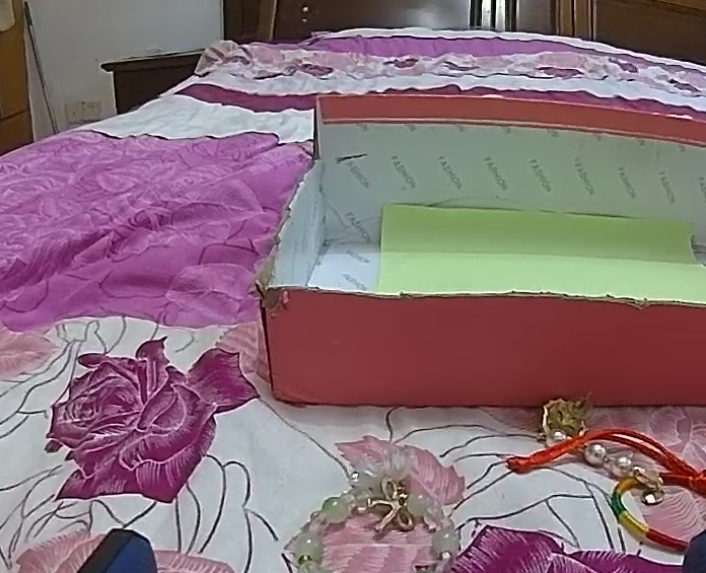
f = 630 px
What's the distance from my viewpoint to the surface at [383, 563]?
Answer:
I'd estimate 15.5 centimeters.
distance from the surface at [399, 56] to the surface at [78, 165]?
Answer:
That's roughly 109.1 centimeters.
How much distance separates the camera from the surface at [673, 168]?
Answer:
32.9 centimeters, roughly.
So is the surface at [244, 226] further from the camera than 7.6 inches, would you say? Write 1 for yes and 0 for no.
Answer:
1
